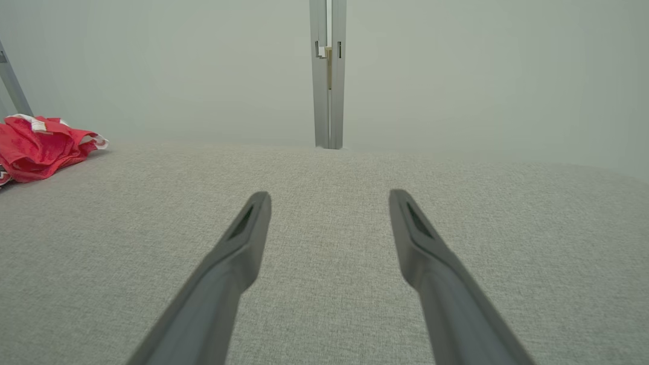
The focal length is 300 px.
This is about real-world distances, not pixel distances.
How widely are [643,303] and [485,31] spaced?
55.9 cm

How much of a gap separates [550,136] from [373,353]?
719mm

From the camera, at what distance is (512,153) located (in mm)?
716

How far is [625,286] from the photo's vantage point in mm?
241

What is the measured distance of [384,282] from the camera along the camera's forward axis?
243 millimetres

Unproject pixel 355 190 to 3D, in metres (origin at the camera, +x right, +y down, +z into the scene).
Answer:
(0.037, 0.010, 0.355)

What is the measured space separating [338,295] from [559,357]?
152 millimetres

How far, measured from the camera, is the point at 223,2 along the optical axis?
0.665 meters

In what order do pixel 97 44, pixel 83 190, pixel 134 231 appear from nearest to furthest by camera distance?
pixel 134 231 → pixel 83 190 → pixel 97 44

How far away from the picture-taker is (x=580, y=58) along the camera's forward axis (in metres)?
0.594

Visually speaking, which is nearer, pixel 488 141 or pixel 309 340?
pixel 309 340

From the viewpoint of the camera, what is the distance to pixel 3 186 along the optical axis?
39.0 cm

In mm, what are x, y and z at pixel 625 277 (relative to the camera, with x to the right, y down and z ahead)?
(255, 81, 248)

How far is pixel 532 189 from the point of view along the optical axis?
36.8 cm

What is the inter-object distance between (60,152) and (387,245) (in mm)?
494

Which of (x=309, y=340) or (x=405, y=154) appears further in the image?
(x=405, y=154)

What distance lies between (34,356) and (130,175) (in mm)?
248

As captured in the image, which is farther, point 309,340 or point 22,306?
point 22,306

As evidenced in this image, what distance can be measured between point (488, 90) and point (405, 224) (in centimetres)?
69.4

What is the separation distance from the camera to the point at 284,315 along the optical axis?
220mm

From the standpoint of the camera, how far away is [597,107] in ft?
2.071

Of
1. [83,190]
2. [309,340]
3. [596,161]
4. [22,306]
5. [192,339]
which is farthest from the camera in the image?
[596,161]

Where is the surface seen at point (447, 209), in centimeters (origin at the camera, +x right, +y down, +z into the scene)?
(13.3, 3.0, 32.6)
